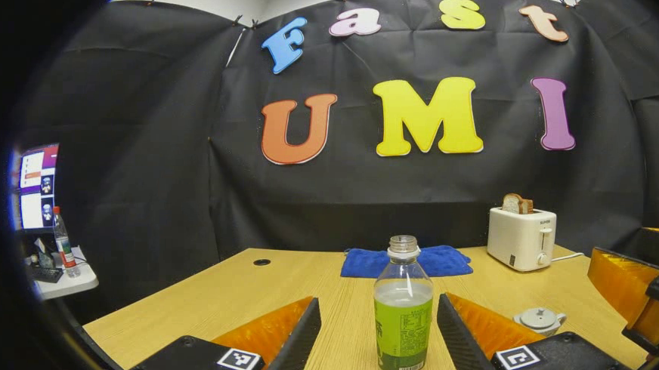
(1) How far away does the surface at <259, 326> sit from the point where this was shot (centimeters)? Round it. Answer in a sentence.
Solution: Seen from the camera, the surface at <259, 326> lies at a depth of 10 cm.
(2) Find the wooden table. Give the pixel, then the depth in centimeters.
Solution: <211, 294>, 43 cm
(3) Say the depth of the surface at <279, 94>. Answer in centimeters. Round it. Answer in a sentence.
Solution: The z-distance from the camera to the surface at <279, 94> is 88 cm.
